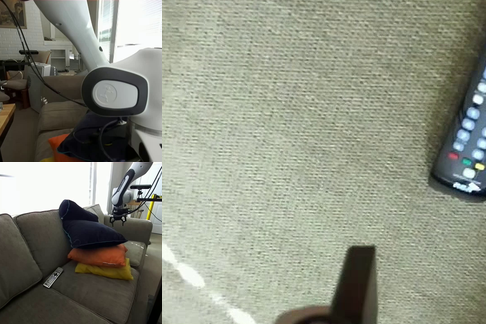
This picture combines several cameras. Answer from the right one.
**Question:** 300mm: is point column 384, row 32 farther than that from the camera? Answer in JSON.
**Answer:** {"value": true}

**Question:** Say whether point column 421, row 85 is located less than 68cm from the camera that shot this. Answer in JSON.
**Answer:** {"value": true}

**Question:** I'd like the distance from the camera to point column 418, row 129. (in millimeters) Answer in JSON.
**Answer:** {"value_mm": 433}

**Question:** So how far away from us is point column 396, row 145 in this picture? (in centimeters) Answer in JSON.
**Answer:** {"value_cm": 44.2}

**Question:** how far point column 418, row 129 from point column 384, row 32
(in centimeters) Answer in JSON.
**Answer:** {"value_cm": 7.2}

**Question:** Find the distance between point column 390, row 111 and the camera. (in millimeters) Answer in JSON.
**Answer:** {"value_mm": 433}

